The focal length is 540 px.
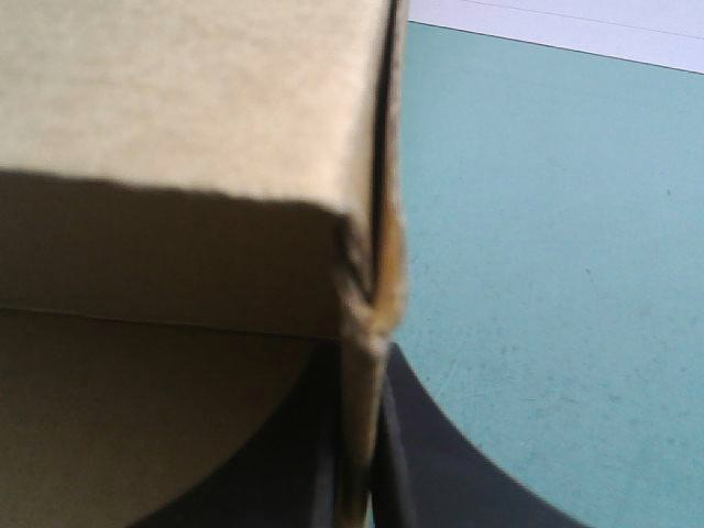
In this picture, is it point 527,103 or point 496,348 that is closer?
point 496,348

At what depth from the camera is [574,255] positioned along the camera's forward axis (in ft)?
0.974

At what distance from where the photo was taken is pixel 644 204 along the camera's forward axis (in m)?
0.323

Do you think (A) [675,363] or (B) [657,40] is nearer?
(A) [675,363]

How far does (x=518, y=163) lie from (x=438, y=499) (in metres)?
0.301

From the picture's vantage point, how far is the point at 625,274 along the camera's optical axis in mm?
291

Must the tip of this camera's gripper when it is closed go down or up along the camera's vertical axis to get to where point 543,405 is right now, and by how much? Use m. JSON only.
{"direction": "down", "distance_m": 0.042}

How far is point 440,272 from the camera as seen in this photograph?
28.5 cm

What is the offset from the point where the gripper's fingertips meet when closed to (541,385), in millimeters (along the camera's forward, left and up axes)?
(127, -86, -35)

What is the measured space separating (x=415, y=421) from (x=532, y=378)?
18.4cm

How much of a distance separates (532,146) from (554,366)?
153 mm

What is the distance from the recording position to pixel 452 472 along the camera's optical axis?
2.84 inches

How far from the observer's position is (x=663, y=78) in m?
0.403

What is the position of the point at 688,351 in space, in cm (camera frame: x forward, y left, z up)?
(26.4, -16.3, -5.4)

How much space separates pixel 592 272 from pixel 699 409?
7.9cm

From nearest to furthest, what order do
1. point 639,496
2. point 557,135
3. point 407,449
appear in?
point 407,449, point 639,496, point 557,135

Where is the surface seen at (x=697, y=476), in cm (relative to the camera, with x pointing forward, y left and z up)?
(22.8, -14.5, -10.0)

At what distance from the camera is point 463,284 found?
28.1 cm

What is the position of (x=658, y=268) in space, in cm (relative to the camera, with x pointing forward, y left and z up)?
(29.4, -16.5, -1.6)

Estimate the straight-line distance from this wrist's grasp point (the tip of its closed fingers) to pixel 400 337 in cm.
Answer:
14.1

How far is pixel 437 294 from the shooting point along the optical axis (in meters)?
0.277

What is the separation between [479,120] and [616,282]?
13.7 cm

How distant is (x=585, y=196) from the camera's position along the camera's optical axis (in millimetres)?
325

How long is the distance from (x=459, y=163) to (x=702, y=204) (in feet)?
0.474

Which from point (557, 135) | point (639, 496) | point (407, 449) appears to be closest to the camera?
point (407, 449)

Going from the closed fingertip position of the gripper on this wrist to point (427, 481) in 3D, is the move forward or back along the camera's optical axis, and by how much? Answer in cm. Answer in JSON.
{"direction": "back", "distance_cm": 5.3}

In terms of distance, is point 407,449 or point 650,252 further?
point 650,252
